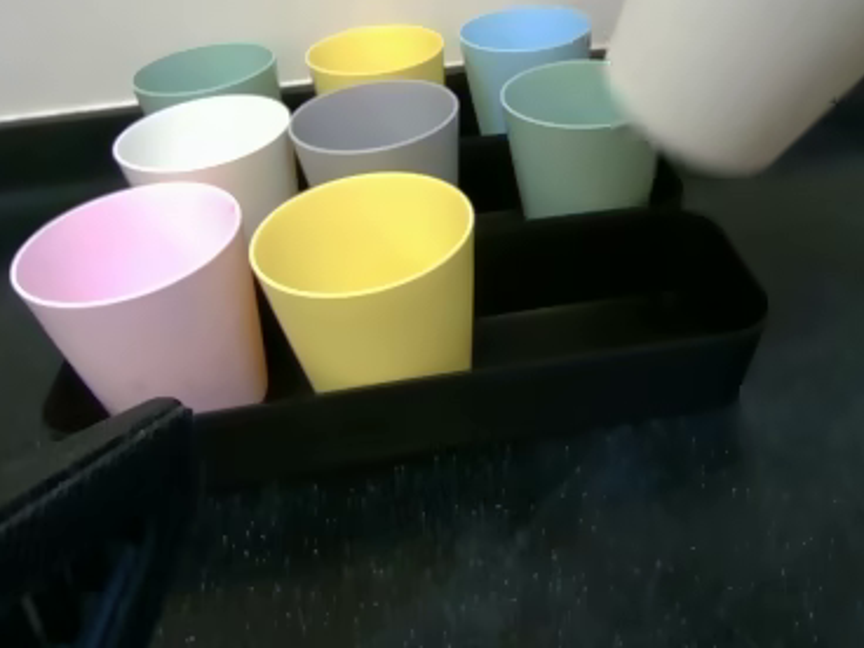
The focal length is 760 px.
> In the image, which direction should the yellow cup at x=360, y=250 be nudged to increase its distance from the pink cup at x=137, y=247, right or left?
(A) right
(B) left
A
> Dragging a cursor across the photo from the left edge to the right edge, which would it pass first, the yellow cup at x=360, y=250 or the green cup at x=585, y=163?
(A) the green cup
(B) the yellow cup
B
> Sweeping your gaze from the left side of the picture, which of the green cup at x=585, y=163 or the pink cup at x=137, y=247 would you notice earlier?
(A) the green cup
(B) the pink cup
B
